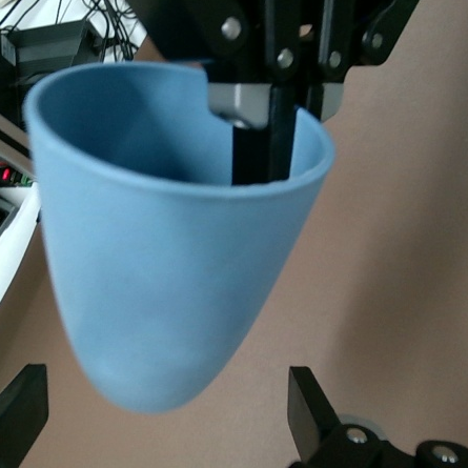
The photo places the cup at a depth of 11.2 cm.
